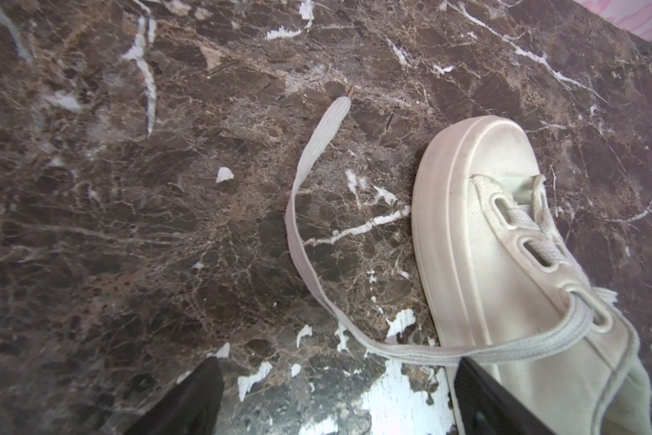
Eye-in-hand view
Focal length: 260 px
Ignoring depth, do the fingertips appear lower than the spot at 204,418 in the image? No.
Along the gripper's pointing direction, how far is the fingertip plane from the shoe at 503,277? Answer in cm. Roughly 6.2 cm.
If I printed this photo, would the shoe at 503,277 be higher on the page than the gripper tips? Yes.
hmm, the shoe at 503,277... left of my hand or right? Right.
